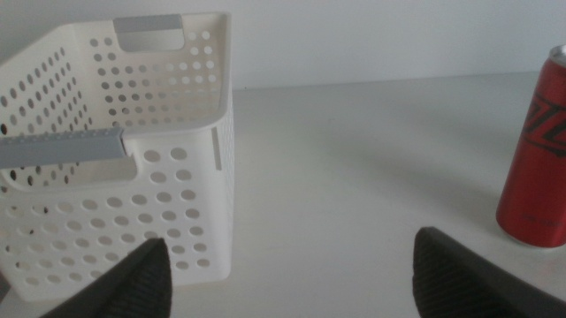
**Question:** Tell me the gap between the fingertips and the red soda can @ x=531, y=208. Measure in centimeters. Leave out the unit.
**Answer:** 25.2

